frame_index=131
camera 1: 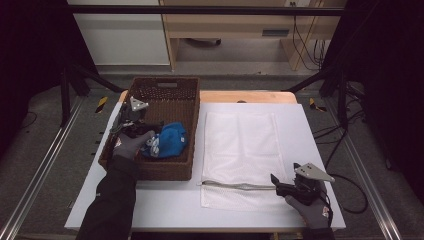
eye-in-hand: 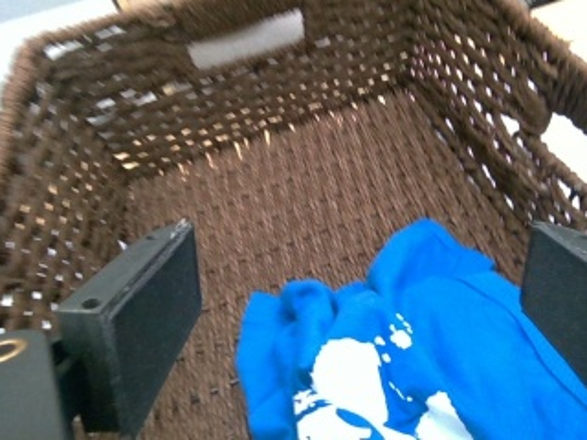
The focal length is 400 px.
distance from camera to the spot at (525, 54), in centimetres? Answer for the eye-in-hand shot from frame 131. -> 19.6 centimeters.
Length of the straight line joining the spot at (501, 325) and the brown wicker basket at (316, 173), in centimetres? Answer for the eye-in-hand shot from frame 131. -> 17.6 centimeters.
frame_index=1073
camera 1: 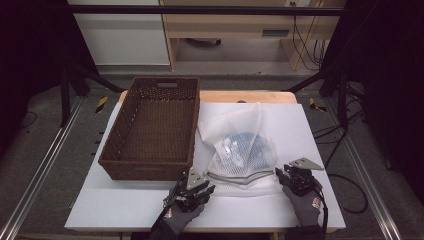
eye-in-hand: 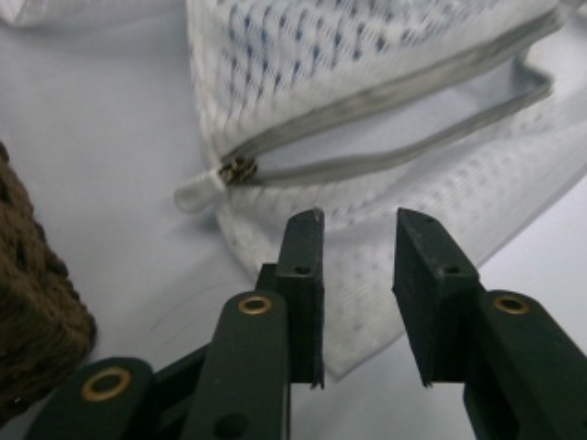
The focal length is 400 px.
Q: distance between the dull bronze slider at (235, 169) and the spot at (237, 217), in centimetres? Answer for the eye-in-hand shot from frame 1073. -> 1.8 centimeters.
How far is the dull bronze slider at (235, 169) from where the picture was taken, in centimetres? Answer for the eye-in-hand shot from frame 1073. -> 13.7 centimeters.
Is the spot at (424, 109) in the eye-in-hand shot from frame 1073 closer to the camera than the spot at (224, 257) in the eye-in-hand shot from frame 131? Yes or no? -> Yes.
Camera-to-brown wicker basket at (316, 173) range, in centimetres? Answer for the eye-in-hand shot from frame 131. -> 29.6 centimeters.
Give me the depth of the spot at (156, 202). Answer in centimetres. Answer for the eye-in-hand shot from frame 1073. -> 14.2 centimeters.
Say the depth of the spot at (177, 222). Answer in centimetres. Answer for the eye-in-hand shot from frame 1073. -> 13.7 centimeters.
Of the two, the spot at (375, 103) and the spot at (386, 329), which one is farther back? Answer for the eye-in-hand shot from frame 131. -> The spot at (375, 103).
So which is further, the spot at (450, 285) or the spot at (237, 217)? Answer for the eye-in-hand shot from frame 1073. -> The spot at (237, 217).
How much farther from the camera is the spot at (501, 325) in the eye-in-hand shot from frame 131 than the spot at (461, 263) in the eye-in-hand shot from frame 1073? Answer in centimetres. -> 7.7 centimeters.
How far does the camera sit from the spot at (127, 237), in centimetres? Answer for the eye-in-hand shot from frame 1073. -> 13.5 centimeters.
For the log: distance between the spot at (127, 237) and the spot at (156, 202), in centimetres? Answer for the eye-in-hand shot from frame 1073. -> 1.6 centimeters.
